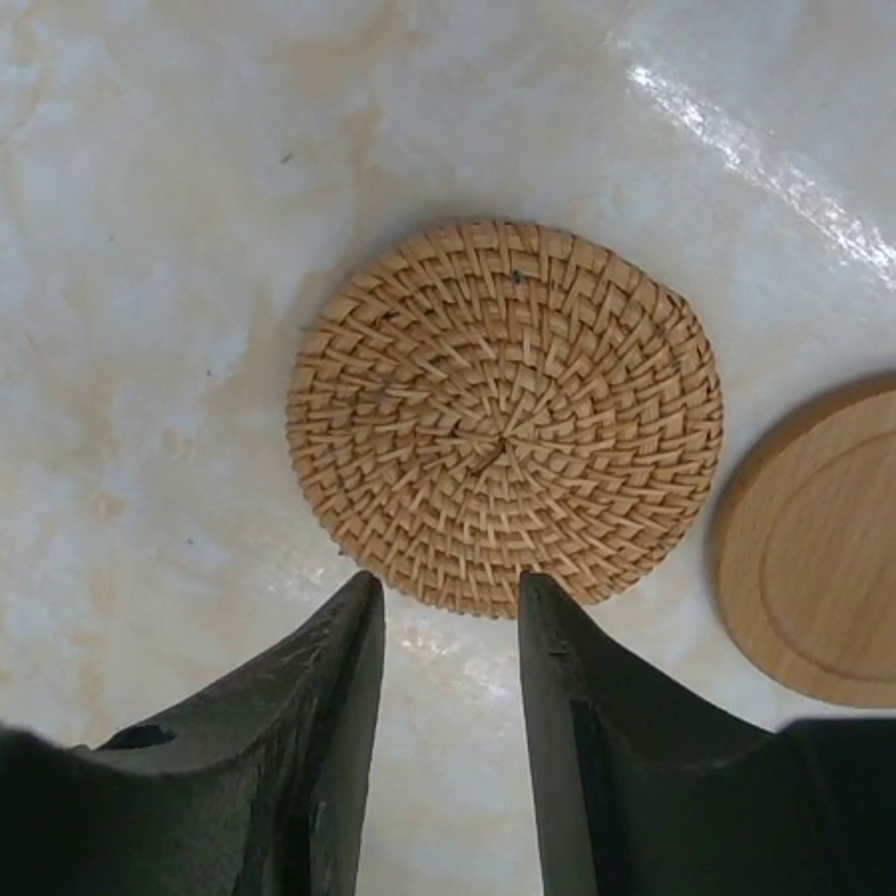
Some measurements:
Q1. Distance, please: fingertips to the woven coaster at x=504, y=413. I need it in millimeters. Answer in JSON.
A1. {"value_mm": 48}

